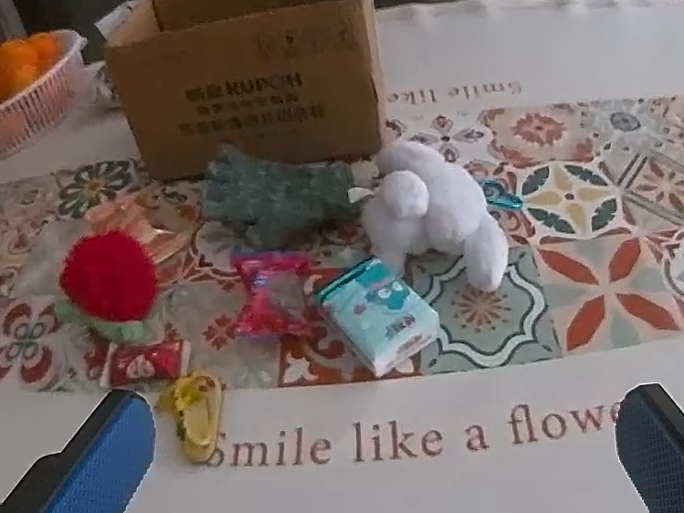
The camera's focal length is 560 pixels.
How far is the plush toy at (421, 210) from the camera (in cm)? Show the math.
True size ≈ 9.4 cm
Edges: (366, 200), (499, 226)
Size in pixels = √((499 - 366)² + (226 - 200)²) = 136 px
Distance from the camera = focal length × true size / size in pixels = 560 × 9.4 / 136 = 38.7 cm
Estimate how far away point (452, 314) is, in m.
0.376
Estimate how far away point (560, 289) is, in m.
0.379
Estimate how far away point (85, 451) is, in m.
0.083
